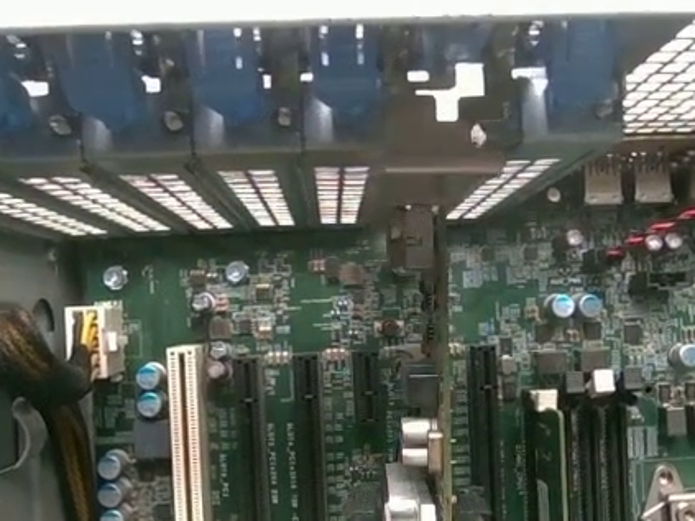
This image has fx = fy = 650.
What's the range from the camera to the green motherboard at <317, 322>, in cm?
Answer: 23
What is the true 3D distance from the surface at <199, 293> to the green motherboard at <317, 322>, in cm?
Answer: 4
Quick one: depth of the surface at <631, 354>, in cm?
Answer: 23
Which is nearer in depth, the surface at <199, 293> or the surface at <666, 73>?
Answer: surface at <666, 73>
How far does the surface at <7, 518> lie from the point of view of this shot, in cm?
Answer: 18
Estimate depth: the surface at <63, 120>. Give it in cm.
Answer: 12
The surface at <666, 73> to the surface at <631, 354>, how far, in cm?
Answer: 12
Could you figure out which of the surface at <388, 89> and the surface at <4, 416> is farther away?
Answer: surface at <4, 416>
